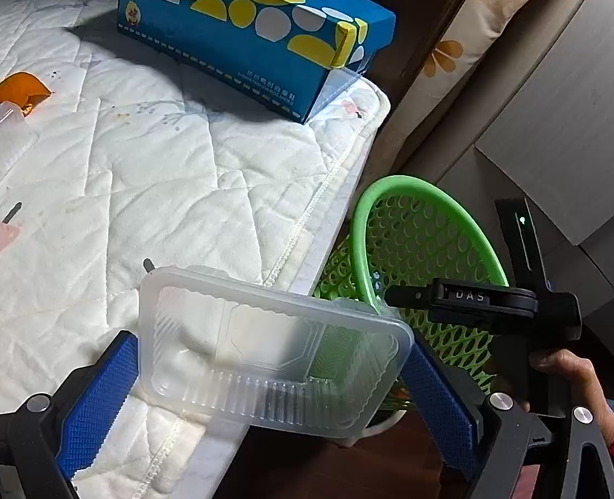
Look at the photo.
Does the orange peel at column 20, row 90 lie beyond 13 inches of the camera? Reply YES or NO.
NO

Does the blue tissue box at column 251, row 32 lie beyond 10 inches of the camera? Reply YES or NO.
NO

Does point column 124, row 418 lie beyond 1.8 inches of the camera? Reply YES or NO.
YES

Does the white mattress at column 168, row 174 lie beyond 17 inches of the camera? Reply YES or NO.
NO

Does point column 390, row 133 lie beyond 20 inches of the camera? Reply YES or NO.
YES

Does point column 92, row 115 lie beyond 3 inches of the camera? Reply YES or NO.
YES

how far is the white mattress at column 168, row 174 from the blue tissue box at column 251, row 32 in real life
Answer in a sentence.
My estimate is 4.6 inches.

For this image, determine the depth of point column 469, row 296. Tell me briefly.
Maybe 8.7 inches.

